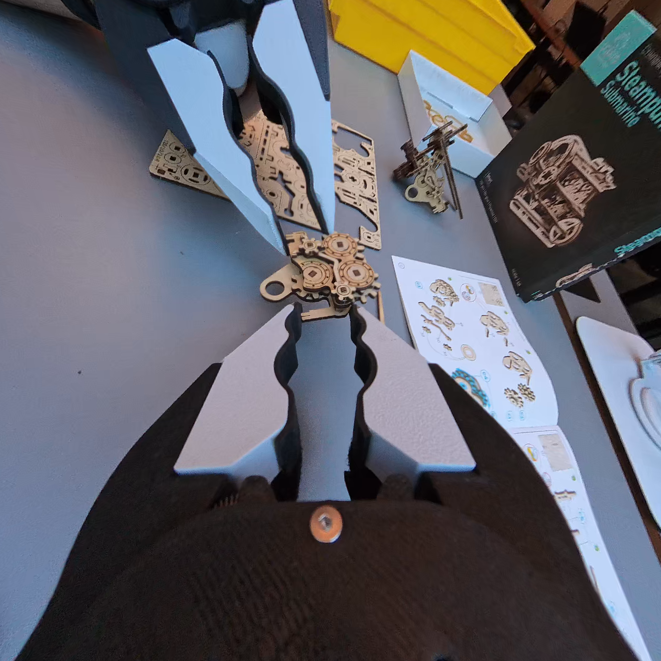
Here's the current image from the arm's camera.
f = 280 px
more remote of the thin wooden stick located at 381,308 and the cut-out wooden parts sheet located at 350,179: The cut-out wooden parts sheet
the black kit box located at 572,186 z-depth: 26.7cm
more distant of the assembly located at 327,277 / the surface at 370,42: The surface at 370,42
measured depth of the surface at 31,479: 10.9cm
